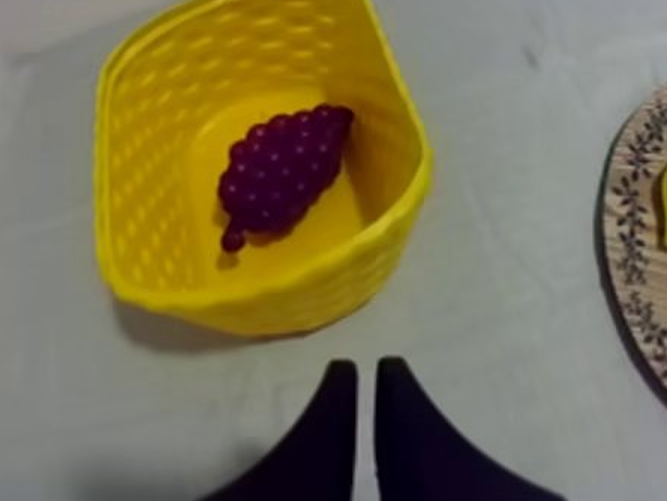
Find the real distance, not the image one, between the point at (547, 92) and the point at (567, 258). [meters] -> approx. 0.142 meters
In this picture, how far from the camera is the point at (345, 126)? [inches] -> approx. 16.5 inches
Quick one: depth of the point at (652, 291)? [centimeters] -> approx. 34.0 centimeters
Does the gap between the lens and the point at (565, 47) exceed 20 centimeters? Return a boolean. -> true
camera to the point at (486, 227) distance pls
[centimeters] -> approx. 39.3 centimeters
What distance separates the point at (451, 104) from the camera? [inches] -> approx. 17.3 inches
